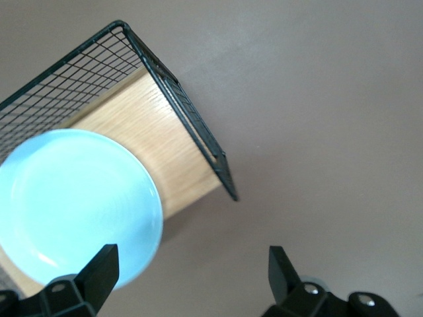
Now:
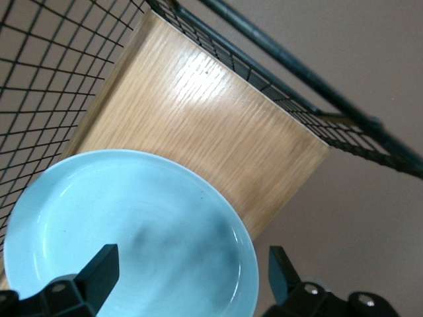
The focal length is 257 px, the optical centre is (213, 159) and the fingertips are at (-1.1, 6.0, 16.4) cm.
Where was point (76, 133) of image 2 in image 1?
[77, 114]
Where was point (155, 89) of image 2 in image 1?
[137, 107]
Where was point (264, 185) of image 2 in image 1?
[183, 187]
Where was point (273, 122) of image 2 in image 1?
[198, 153]
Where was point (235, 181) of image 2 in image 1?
[167, 178]
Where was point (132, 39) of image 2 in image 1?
[134, 73]
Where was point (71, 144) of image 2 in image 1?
[70, 120]
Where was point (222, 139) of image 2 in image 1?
[167, 151]
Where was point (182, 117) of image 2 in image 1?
[147, 130]
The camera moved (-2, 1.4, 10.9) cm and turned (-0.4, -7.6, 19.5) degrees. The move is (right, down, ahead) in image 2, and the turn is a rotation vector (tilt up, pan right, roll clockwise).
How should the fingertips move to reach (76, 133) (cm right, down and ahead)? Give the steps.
Match in image 1: (77, 114)
Lens distortion: small
Without the rotation = (77, 114) rotated by (0.4, 7.6, -19.5) degrees = (110, 155)
Disparity in x = 110 - 76 = 34 px
Pixels from centre = 110 - 213 = -103 px
Depth = (focal length * move right - pixels from centre * move ahead) / disparity = (257 * (-2) - (-103) * 10.9) / 34 = (-514 - (-1122.7)) / 34 = 608.7 / 34 = 17.9 cm
Right of the camera = (x - centre x) * depth / focal length = (76 - 213) * 17.9 / 257 = -9.5 cm
Down from the camera = (y - centre y) * depth / focal length = (133 - 159) * 17.9 / 257 = -1.8 cm
Offset = (right, down, depth) - fingertips = (-9.5, -1.8, 17.9) - (-1.1, 6.0, 16.4) = (-8.4, -7.8, 1.5) cm
Would the fingertips close on that exact spot? no
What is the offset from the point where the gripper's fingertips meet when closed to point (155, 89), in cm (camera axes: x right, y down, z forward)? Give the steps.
Match in image 1: (137, 107)
Lens distortion: small
Without the rotation = (137, 107) rotated by (0.4, 7.6, -19.5) degrees = (159, 129)
Disparity in y = 129 - 89 = 40 px
Pixels from centre = 129 - 159 = -30 px
Depth = (focal length * move down - pixels from centre * move ahead) / disparity = (257 * 1.4 - (-30) * 10.9) / 40 = (359.8 - (-327)) / 40 = 686.8 / 40 = 17.2 cm
Right of the camera = (x - centre x) * depth / focal length = (155 - 213) * 17.2 / 257 = -3.9 cm
Down from the camera = (y - centre y) * depth / focal length = (89 - 159) * 17.2 / 257 = -4.7 cm
Offset = (right, down, depth) - fingertips = (-3.9, -4.7, 17.2) - (-1.1, 6.0, 16.4) = (-2.8, -10.7, 0.8) cm
Would the fingertips close on that exact spot? no
